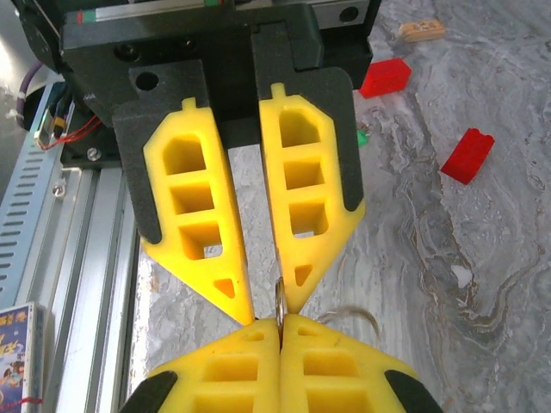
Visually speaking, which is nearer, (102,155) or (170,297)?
(170,297)

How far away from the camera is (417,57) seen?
48.1cm

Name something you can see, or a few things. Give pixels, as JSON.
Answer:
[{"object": "keyring", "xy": [279, 301]}]

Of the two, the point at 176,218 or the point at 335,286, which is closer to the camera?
the point at 176,218

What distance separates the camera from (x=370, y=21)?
0.374 ft

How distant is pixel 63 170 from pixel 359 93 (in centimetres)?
35.8

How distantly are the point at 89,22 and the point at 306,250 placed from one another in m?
0.09

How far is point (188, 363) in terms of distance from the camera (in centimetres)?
6.7

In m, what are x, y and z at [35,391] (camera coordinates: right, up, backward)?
(-0.168, -0.129, -0.232)

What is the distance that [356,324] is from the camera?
10.99 inches

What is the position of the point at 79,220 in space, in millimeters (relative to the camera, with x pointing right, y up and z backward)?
(-189, -13, -320)

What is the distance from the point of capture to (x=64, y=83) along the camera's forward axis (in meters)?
0.42

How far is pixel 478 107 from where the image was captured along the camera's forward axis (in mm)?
429

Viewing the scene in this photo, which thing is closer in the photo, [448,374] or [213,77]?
[213,77]

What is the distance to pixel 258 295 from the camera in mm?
289

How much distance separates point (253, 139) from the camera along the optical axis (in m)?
0.14

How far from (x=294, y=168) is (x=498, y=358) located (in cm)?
28.1

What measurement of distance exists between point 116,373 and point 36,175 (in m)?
0.22
